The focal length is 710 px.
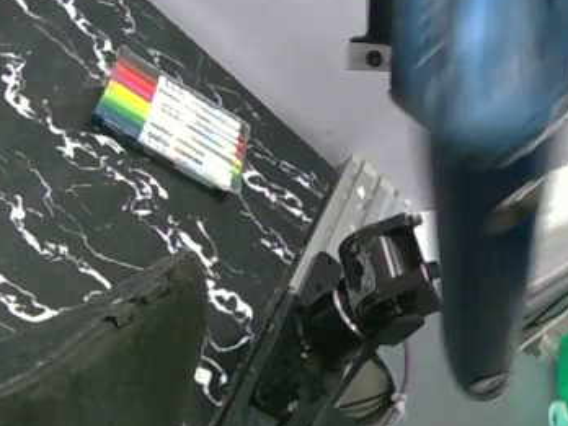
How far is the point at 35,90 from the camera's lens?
2.010ft

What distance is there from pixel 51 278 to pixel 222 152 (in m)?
0.225

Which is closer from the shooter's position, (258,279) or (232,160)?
(258,279)

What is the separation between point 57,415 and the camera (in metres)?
0.090

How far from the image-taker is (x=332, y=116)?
2.775ft

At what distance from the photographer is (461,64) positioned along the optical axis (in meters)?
0.079

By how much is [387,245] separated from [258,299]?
14.2cm

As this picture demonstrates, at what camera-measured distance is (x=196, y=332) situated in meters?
0.144

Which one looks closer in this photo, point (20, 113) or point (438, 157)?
point (438, 157)

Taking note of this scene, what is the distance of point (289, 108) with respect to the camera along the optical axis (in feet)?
2.718

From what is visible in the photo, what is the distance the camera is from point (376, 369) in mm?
646

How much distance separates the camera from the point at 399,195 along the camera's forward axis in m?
0.883

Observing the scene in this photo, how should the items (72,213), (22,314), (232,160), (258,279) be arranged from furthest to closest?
(232,160) → (258,279) → (72,213) → (22,314)

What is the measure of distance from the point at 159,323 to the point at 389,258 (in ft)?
1.424

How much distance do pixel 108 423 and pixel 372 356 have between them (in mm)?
561

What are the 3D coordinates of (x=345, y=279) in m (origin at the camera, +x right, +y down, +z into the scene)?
(0.053, 0.055, 0.594)

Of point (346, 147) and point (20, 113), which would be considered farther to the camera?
point (346, 147)

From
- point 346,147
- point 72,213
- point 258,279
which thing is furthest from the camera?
point 346,147

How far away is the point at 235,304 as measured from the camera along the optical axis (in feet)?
2.023

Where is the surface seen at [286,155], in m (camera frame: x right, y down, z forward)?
(0.006, -0.063, 0.787)

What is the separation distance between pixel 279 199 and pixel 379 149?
0.182m

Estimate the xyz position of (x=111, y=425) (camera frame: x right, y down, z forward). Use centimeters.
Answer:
(-2.3, 3.0, 10.6)

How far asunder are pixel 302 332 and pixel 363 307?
8.5 cm
